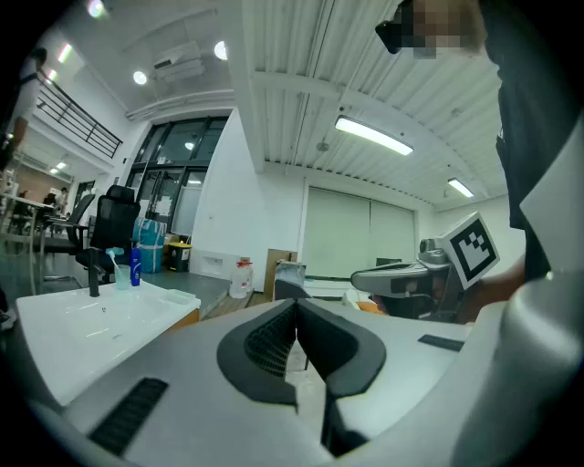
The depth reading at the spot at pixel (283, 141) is 2.17 m.
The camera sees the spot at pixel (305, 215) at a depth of 2.84 m.
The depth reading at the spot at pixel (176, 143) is 2.92 m.
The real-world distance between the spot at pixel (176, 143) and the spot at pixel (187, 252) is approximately 3.39 m.
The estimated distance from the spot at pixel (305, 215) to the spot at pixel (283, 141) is 1.49 m.
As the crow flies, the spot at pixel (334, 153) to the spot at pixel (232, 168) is 2.17 m.
